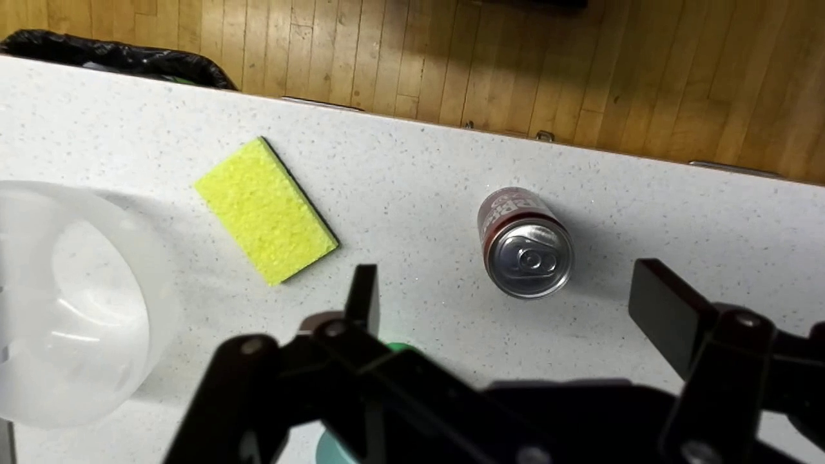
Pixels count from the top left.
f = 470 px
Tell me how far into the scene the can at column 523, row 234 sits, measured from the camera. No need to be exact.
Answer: 29 cm
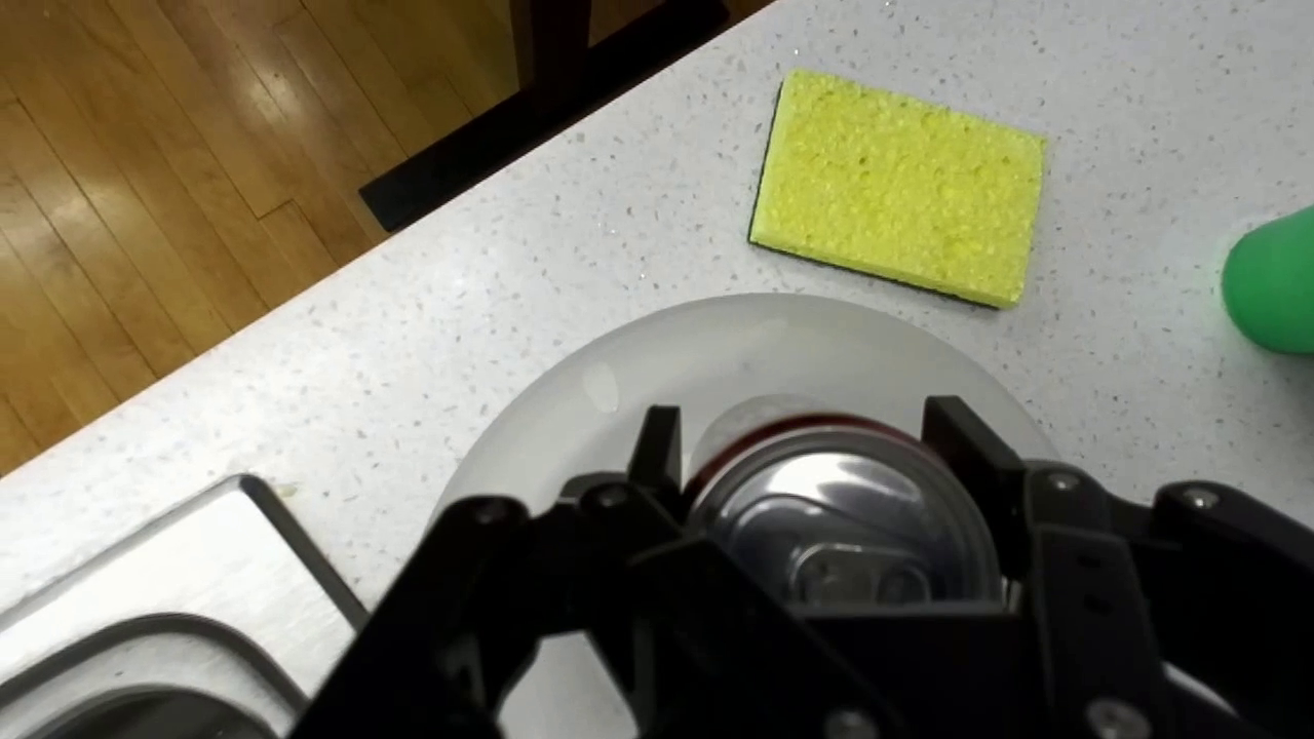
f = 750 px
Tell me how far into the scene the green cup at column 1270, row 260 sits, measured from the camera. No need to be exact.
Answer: 31 cm
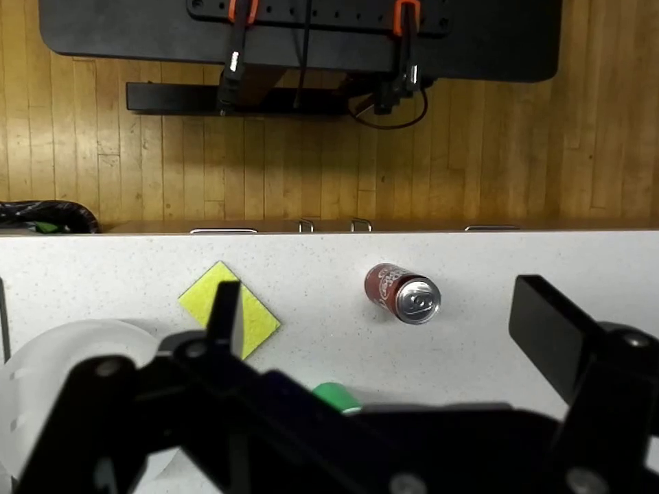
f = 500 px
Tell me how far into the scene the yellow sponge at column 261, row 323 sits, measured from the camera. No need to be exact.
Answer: 63 cm
